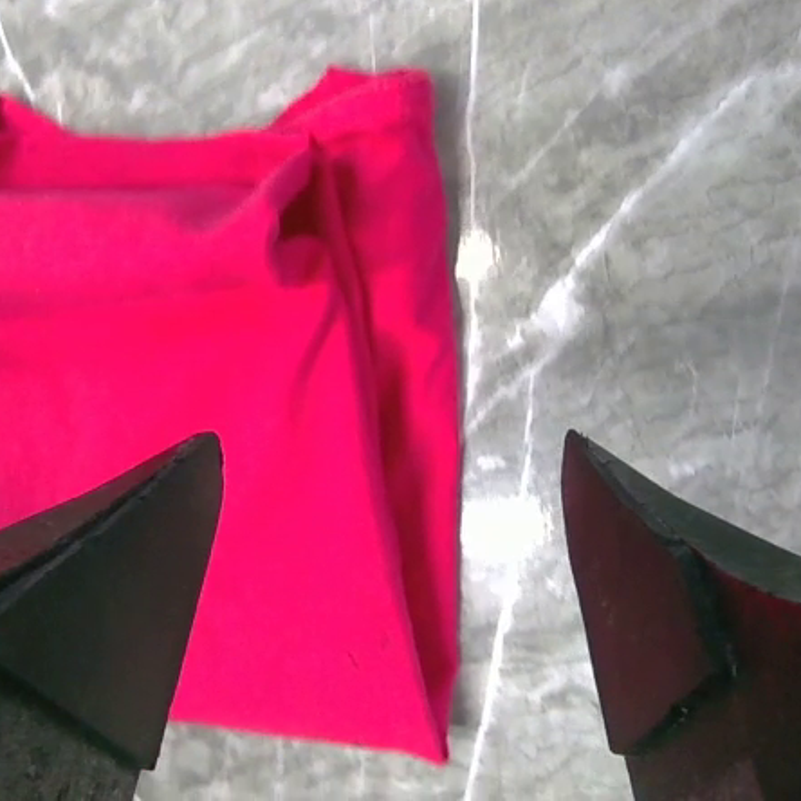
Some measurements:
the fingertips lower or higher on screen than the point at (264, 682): higher
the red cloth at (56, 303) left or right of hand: left
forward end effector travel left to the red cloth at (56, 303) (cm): 7.3
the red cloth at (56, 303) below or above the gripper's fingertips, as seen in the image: above
